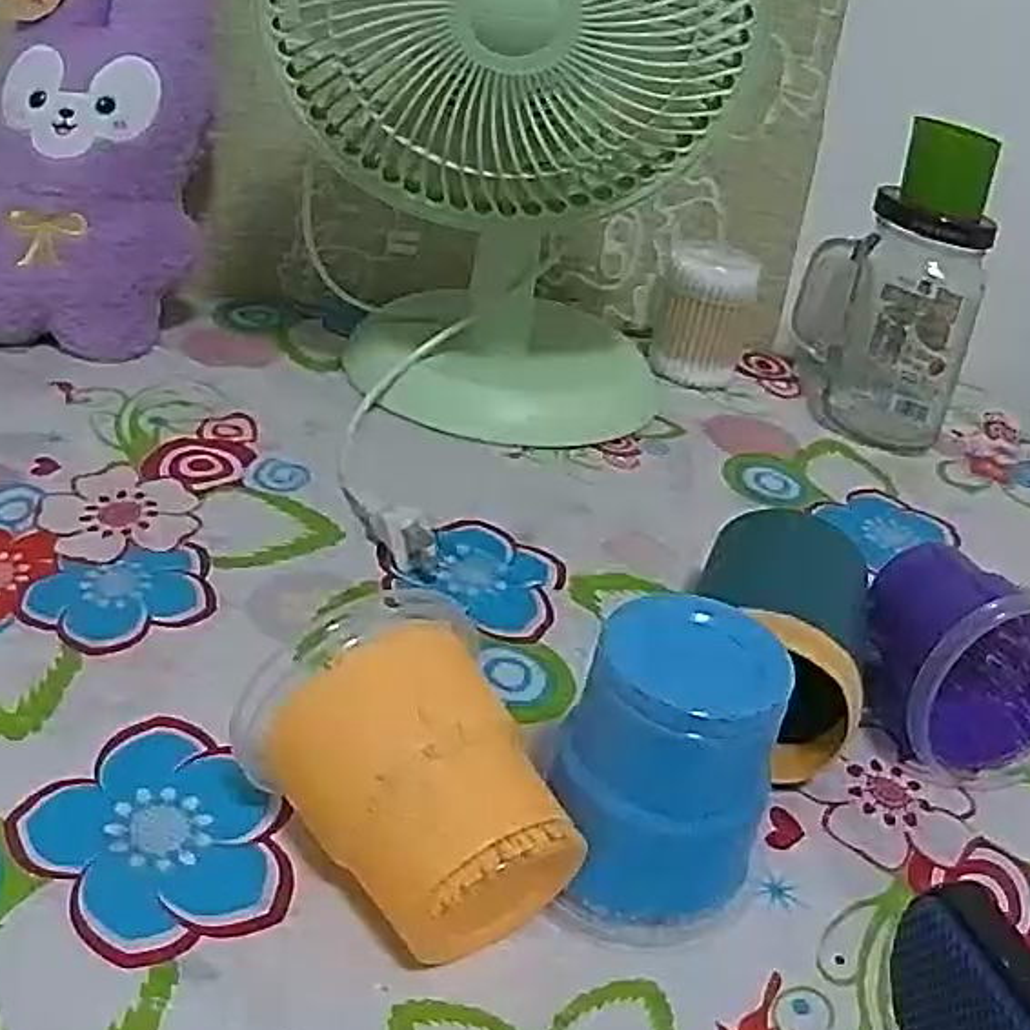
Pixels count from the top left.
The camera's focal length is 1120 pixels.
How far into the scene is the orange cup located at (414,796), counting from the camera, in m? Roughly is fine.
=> 0.27 meters
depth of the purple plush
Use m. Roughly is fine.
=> 0.55 meters
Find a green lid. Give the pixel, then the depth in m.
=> (949,170), 0.54 meters
